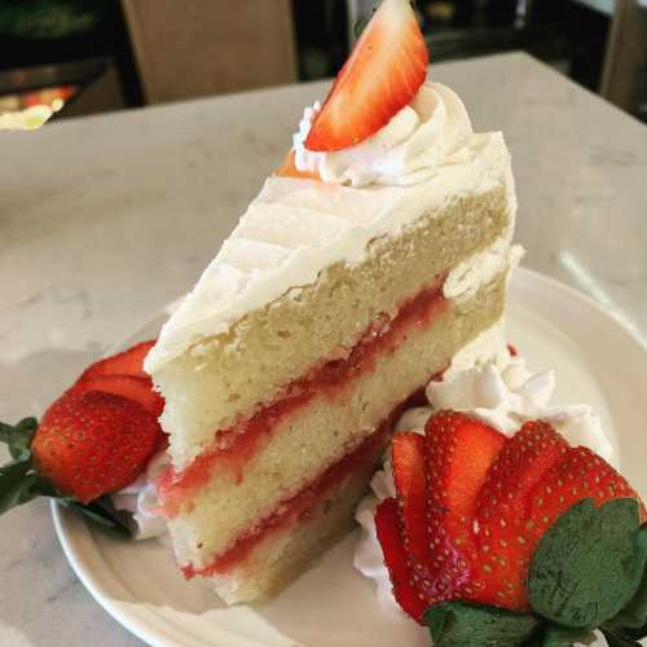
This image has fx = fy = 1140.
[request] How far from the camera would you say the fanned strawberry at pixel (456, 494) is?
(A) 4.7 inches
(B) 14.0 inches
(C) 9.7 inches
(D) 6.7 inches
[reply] (C) 9.7 inches
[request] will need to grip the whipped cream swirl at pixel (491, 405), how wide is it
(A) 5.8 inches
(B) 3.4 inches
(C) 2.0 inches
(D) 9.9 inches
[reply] (C) 2.0 inches
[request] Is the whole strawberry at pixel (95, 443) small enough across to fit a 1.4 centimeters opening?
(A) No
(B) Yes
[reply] (A) No
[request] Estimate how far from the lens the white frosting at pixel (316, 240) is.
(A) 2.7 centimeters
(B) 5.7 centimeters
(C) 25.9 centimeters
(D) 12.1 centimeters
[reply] (C) 25.9 centimeters
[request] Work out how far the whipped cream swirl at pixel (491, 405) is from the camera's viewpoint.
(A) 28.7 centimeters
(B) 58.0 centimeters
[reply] (A) 28.7 centimeters
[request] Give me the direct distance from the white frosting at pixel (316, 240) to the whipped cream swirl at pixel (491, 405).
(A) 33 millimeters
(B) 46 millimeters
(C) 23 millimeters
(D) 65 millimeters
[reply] (D) 65 millimeters
